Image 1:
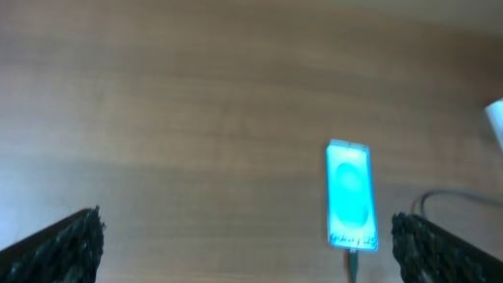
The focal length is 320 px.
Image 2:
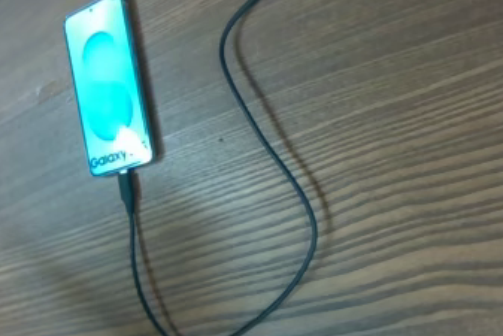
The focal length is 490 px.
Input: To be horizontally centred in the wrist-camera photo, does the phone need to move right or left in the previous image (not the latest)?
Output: left
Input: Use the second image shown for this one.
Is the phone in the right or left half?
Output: left
